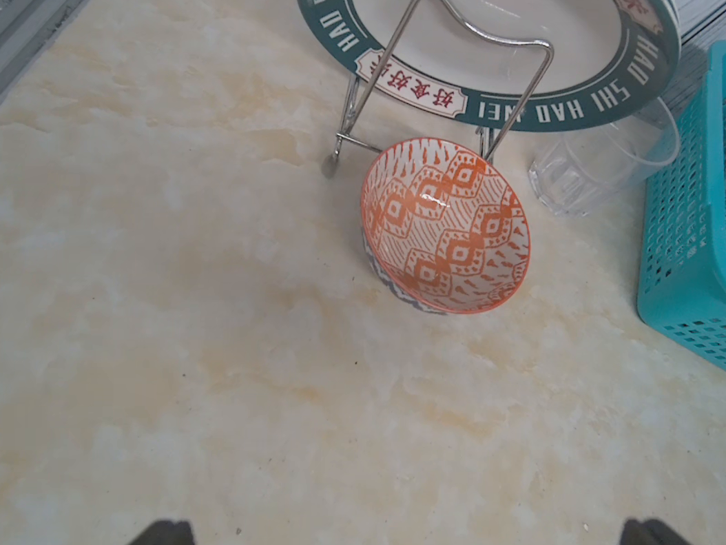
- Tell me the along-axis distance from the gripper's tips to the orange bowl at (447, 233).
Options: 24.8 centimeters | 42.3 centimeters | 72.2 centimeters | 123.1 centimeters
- 24.8 centimeters
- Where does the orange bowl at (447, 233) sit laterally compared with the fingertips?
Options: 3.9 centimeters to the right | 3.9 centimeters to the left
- 3.9 centimeters to the right
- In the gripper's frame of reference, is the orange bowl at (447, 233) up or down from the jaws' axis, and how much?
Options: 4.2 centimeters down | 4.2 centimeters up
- 4.2 centimeters down
